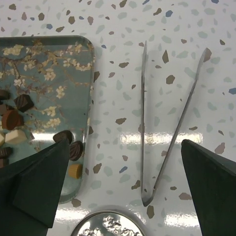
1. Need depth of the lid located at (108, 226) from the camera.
About 315 millimetres.
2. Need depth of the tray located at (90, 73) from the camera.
About 368 millimetres.
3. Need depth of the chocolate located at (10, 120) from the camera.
About 341 millimetres.
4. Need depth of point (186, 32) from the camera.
About 357 millimetres.
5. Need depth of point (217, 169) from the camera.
About 89 millimetres.
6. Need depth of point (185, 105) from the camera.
About 332 millimetres.
